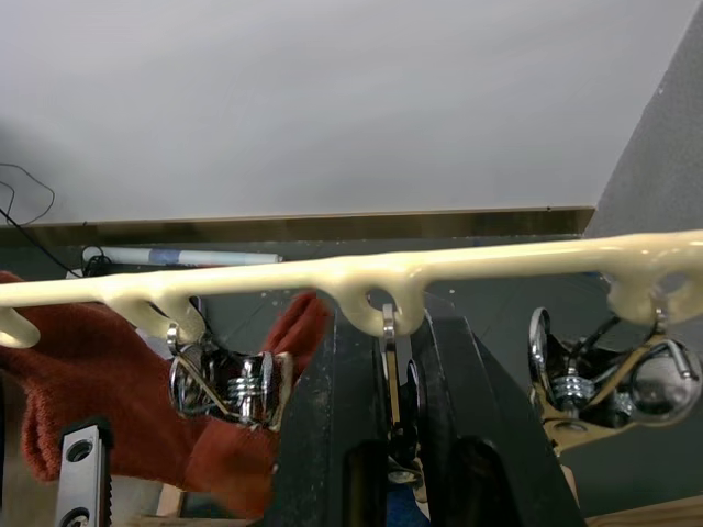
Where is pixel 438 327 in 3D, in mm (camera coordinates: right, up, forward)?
(15, -11, 76)

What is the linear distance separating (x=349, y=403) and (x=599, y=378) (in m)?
0.05

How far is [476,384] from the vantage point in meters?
0.07

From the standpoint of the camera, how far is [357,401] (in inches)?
2.54

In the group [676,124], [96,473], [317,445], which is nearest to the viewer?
[317,445]

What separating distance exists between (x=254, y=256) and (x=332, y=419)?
3.385 feet

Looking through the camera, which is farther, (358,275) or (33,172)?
(33,172)

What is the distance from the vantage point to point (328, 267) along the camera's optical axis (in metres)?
0.07

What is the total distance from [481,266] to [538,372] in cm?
3.9

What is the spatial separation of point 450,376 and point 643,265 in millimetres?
34

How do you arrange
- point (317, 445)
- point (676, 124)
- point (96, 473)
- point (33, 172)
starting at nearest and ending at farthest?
point (317, 445) < point (96, 473) < point (676, 124) < point (33, 172)

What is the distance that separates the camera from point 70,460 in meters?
0.13

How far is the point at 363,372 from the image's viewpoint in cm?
6.9

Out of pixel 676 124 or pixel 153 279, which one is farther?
pixel 676 124

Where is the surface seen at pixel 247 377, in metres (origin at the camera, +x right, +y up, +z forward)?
(-0.023, -0.025, 0.094)

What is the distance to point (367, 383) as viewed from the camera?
0.220 ft

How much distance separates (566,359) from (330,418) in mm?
56

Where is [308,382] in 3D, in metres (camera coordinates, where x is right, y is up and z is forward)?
(-0.007, -0.019, 0.068)

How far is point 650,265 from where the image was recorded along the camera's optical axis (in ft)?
0.21

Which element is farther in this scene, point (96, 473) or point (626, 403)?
point (96, 473)

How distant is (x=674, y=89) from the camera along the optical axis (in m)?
0.69

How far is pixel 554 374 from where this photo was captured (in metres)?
0.09
